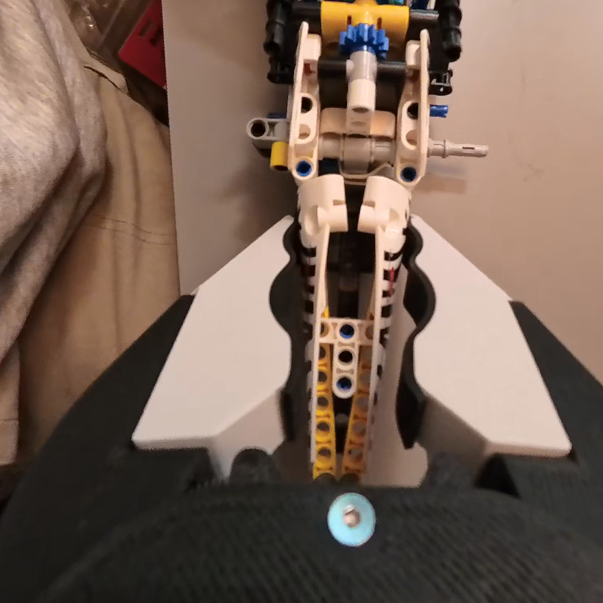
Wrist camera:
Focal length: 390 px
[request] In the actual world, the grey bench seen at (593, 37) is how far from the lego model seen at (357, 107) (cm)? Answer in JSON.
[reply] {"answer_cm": 14.0}
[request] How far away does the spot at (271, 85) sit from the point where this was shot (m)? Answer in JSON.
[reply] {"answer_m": 0.157}
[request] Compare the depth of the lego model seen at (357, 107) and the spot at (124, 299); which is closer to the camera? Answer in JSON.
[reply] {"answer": "lego model seen at (357, 107)"}
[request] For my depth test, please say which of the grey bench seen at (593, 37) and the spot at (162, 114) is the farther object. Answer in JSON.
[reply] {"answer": "spot at (162, 114)"}
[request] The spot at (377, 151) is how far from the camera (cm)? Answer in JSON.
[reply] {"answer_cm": 11.0}
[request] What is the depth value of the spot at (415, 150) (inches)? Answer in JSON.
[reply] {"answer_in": 4.1}
